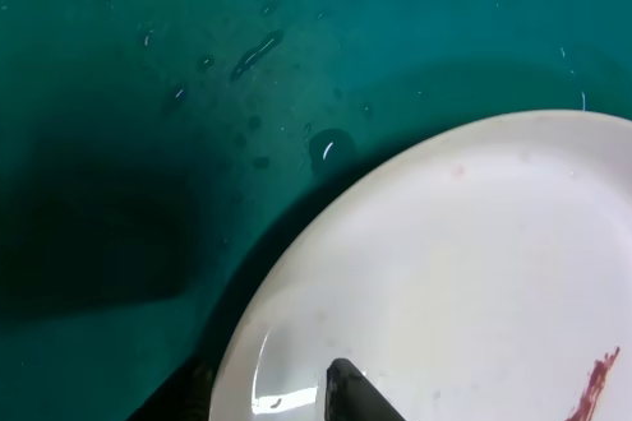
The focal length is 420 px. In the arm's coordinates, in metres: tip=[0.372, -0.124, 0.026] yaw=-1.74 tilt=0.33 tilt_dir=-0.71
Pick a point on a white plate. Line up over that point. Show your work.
White plate: pixel (475, 274)
Going straight down, the gripper lands at: (252, 339)
Error right in the image ≈ 0.069 m
Error up in the image ≈ 0.016 m
Image right, in the arm's axes = (cos(yaw), sin(yaw)) = (cos(-1.74), sin(-1.74)) = (-0.168, -0.986)
Image up, in the arm's axes = (-sin(yaw), cos(yaw)) = (0.986, -0.168)
Move = error right × image right + error up × image up = 0.069 × (-0.168, -0.986) + 0.016 × (0.986, -0.168) = (0.004, -0.071) m
New position = tip + move = (0.372, -0.124) + (0.004, -0.071) = (0.376, -0.195) m
Distance to move = √(0.004² + (-0.071)²) = 0.071 m
Lined up already (within 0.02 m)? 0.071 ≥ 0.02, so no
